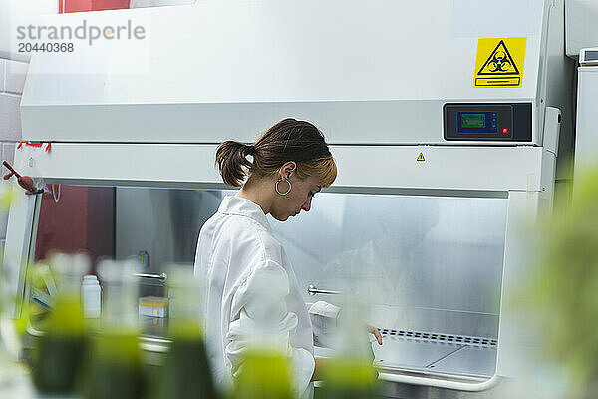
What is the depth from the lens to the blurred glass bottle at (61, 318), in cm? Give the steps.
Opposite edges: (75, 254), (54, 394)
Physical span parallel to the image plane ≈ 16.6 cm
Apparent span = √((75 - 54)² + (394 - 254)²) = 142 px
Focal length ≈ 1390 px
Depth = focal length · physical span / apparent span = 1390 · 16.6 / 142 = 162.5 cm
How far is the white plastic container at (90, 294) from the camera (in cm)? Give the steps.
Opposite edges: (90, 275), (92, 318)
Physical span parallel to the image plane ≈ 5.7 cm
Apparent span = √((92 - 90)² + (318 - 275)²) = 43 px
Depth = focal length · physical span / apparent span = 1390 · 5.7 / 43 = 184.3 cm
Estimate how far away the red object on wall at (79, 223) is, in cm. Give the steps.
Opposite edges: (91, 186), (92, 273)
Physical span parallel to the image plane ≈ 24.7 cm
Apparent span = √((92 - 91)² + (273 - 186)²) = 87 px
Depth = focal length · physical span / apparent span = 1390 · 24.7 / 87 = 394.6 cm
